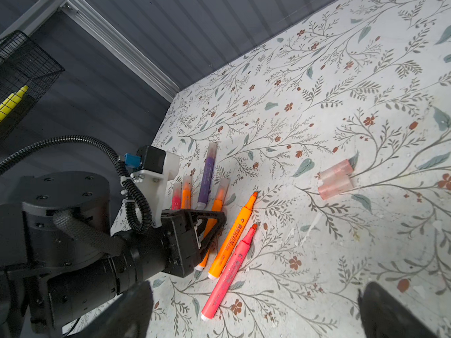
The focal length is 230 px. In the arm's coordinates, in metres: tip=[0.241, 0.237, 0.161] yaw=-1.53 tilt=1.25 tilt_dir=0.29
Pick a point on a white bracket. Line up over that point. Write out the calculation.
White bracket: pixel (153, 176)
Where the gripper would land: (366, 334)
Gap right in the picture: about -0.163 m
Gap up in the picture: about 0.139 m
Picture right, in the arm's axes = (cos(yaw), sin(yaw)) = (cos(-1.53), sin(-1.53)) = (0.041, -0.999)
Picture up, in the arm's axes = (-sin(yaw), cos(yaw)) = (0.999, 0.041)
Move = gap right * picture right + gap up * picture up = -0.163 * (0.041, -0.999) + 0.139 * (0.999, 0.041) = (0.132, 0.169) m
New position = tip + move = (0.241, 0.237) + (0.132, 0.169) = (0.373, 0.406) m
Length of the move = sqrt(0.132^2 + 0.169^2) = 0.214 m
Lined up before the move (within 0.02 m)? 0.214 >= 0.02, so no
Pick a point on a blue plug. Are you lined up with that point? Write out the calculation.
Blue plug: pixel (132, 160)
Where the gripper would land: (366, 334)
Gap right in the picture: about -0.169 m
Gap up in the picture: about 0.148 m
Picture right, in the arm's axes = (cos(yaw), sin(yaw)) = (cos(-1.53), sin(-1.53)) = (0.041, -0.999)
Picture up, in the arm's axes = (-sin(yaw), cos(yaw)) = (0.999, 0.041)
Move = gap right * picture right + gap up * picture up = -0.169 * (0.041, -0.999) + 0.148 * (0.999, 0.041) = (0.141, 0.175) m
New position = tip + move = (0.241, 0.237) + (0.141, 0.175) = (0.382, 0.412) m
Length of the move = sqrt(0.141^2 + 0.175^2) = 0.225 m
Lined up (within 0.02 m)? 0.225 >= 0.02, so no
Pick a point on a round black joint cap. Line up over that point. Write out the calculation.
Round black joint cap: pixel (65, 186)
Where the gripper would land: (366, 334)
Gap right in the picture: about -0.155 m
Gap up in the picture: about 0.082 m
Picture right, in the arm's axes = (cos(yaw), sin(yaw)) = (cos(-1.53), sin(-1.53)) = (0.041, -0.999)
Picture up, in the arm's axes = (-sin(yaw), cos(yaw)) = (0.999, 0.041)
Move = gap right * picture right + gap up * picture up = -0.155 * (0.041, -0.999) + 0.082 * (0.999, 0.041) = (0.076, 0.158) m
New position = tip + move = (0.241, 0.237) + (0.076, 0.158) = (0.317, 0.395) m
Length of the move = sqrt(0.076^2 + 0.158^2) = 0.175 m
Lined up before the move (within 0.02 m)? 0.175 >= 0.02, so no
